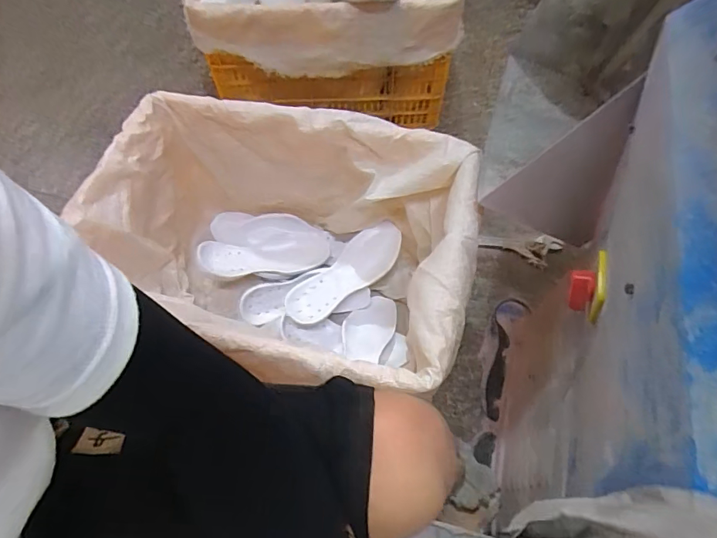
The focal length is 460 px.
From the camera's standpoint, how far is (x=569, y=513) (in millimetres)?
328

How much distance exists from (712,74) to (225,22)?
3.235 ft

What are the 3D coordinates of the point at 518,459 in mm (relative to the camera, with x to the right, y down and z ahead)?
(288, 342, 818)

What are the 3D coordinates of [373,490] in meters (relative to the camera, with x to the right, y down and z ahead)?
(0.010, 0.149, 0.308)

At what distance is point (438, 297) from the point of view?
678 millimetres

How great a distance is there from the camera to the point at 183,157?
3.415 ft

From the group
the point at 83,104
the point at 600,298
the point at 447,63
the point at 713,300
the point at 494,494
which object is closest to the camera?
the point at 713,300

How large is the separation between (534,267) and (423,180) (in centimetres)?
48.3

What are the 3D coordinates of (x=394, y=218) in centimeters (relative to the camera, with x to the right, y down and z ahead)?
(8.2, -11.4, 103.2)

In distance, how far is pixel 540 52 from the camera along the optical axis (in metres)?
0.913

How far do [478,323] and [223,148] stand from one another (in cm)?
71.1

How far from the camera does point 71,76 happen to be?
5.181ft

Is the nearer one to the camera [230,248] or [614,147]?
[614,147]

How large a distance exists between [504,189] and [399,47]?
2.003 feet

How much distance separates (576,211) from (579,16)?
43.3 centimetres

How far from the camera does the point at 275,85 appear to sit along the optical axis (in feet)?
4.039

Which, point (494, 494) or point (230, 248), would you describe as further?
point (230, 248)

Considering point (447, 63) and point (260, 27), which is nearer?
point (260, 27)

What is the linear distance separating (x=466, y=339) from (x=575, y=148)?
60.9 cm

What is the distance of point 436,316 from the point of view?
0.661m

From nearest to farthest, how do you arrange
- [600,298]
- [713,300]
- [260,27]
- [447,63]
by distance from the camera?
1. [713,300]
2. [600,298]
3. [260,27]
4. [447,63]

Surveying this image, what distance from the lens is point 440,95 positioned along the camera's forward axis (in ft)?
4.221

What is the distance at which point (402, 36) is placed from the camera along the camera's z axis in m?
1.080
